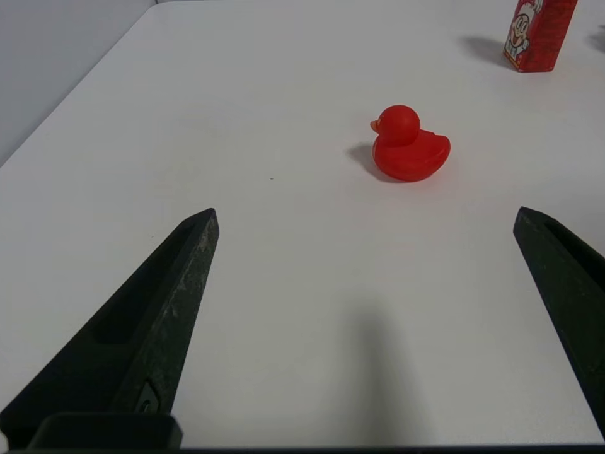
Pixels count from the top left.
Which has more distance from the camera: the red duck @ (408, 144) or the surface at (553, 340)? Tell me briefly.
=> The red duck @ (408, 144) is more distant.
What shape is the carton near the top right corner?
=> It is a rectangular box shape.
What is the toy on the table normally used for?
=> It is normally used for play, often in the bath.
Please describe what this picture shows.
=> A red rubber duck sits on a white table between two dark gripper fingers, with part of a red box near the top right corner.
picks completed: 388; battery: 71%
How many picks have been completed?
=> 388 picks
